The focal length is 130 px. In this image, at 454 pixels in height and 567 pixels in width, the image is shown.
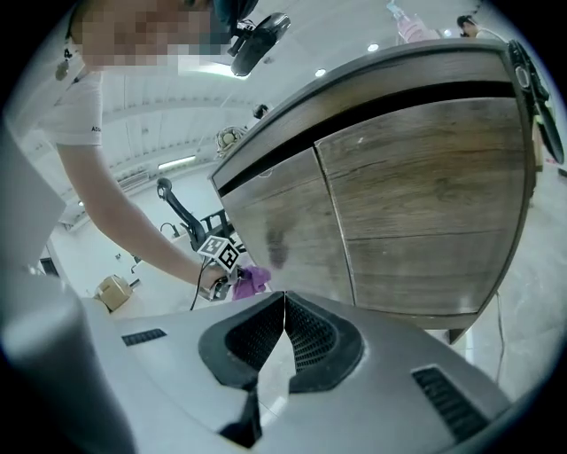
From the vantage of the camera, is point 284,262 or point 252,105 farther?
point 252,105

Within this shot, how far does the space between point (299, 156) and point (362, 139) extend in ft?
0.375

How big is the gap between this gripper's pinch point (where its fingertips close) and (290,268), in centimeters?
32.7

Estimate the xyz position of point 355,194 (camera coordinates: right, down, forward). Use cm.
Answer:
(12.3, -5.2, 21.1)

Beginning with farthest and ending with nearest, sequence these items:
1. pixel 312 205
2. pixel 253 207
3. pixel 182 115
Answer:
pixel 182 115 > pixel 253 207 > pixel 312 205

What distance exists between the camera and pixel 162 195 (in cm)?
96.6

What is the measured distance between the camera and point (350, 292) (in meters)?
0.322

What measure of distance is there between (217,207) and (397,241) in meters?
5.492

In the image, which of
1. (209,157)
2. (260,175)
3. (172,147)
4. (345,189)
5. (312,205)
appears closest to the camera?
(345,189)

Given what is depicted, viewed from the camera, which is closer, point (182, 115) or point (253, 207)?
point (253, 207)

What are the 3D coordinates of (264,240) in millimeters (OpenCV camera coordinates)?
(-63, 50, 424)

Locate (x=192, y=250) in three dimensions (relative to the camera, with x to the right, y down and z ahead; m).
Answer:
(-0.981, 0.273, 1.267)

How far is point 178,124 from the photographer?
2.088 metres

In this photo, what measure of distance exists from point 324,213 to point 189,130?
4082 millimetres

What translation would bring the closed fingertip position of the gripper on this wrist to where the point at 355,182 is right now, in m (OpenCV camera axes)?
(0.126, -0.124, 0.095)

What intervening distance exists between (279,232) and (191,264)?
236 millimetres

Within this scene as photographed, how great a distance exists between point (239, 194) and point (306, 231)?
226 millimetres

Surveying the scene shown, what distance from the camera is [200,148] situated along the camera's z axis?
3.294 meters

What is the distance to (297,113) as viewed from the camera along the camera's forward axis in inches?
7.47

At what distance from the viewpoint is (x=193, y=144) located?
3.101 metres

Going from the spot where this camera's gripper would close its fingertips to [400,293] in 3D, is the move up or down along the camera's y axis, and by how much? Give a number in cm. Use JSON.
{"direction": "down", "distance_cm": 10.5}

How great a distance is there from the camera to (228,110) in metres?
2.526

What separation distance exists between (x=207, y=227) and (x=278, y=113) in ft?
5.404

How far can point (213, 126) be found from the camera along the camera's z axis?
2906mm

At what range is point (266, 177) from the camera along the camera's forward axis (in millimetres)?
301

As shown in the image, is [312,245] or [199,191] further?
[199,191]

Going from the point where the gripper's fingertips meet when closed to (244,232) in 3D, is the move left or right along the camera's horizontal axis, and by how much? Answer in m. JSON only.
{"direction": "left", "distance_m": 0.133}
